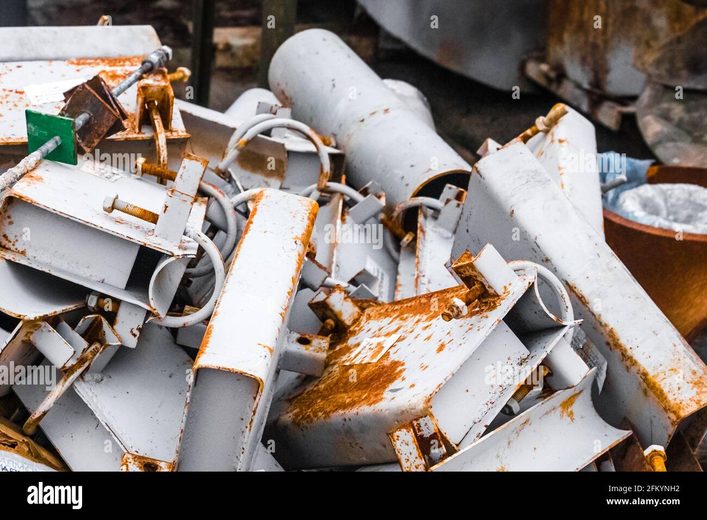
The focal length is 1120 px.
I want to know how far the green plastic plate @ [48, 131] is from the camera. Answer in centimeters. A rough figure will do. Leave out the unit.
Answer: 139
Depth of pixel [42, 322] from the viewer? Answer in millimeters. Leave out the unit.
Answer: 1282
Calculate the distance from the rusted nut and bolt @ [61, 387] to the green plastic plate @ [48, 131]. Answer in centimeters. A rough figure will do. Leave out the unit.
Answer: 32
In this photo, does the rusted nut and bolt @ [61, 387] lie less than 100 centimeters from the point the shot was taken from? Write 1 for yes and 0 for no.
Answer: 0
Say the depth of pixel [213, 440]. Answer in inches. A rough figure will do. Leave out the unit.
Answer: 45
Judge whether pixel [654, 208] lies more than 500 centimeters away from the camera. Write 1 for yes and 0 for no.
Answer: 0
